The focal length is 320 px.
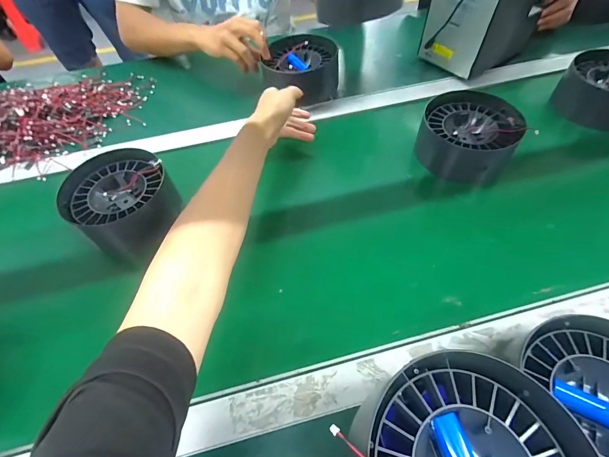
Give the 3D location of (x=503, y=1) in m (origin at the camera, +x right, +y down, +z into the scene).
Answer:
(0.313, -0.358, 0.508)

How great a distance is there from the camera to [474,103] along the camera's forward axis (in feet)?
1.70

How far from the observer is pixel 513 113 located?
1.604 ft

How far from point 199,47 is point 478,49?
1.666 ft

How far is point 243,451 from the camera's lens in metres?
0.32

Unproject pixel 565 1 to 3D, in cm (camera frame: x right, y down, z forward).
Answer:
(53.2, -46.1, 65.7)

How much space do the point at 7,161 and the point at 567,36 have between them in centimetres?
113.4

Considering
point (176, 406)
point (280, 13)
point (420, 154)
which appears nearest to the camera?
point (176, 406)

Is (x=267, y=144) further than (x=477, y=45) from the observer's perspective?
No

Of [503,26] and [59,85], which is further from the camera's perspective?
[59,85]

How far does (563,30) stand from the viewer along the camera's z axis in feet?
2.36

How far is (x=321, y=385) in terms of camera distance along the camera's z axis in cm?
33.3

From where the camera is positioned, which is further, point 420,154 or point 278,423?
point 420,154

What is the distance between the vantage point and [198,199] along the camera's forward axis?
31.8 cm

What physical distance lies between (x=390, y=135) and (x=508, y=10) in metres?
0.27

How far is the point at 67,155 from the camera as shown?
0.55 m

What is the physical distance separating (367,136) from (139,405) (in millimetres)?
606

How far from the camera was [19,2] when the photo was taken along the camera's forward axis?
1051 millimetres

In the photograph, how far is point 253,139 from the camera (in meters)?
0.40

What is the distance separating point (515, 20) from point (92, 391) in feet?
2.56

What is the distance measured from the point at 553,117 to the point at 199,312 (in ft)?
2.27

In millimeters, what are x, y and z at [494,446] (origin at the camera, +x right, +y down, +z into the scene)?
(125, 144, 213)

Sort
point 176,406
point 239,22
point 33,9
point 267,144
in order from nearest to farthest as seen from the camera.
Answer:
point 176,406 < point 267,144 < point 239,22 < point 33,9
